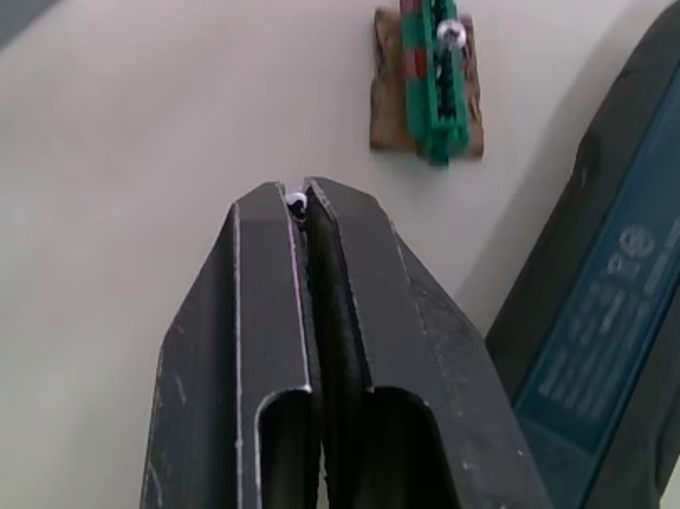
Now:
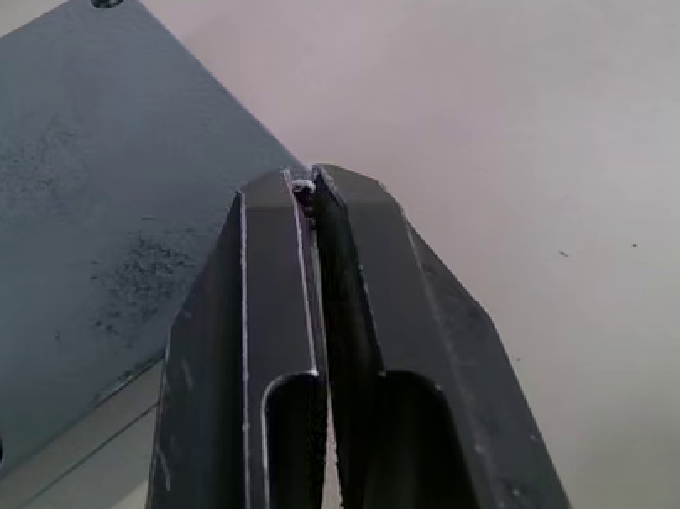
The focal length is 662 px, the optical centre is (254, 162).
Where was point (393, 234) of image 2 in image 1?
on the gripper
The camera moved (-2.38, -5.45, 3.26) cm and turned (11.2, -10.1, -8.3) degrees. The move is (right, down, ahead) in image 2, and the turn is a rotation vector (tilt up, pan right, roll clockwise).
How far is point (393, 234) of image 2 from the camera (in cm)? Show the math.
Same point in image 1: it moves with the camera, so can't triangulate
Depth by eye ≈ 7.7 cm
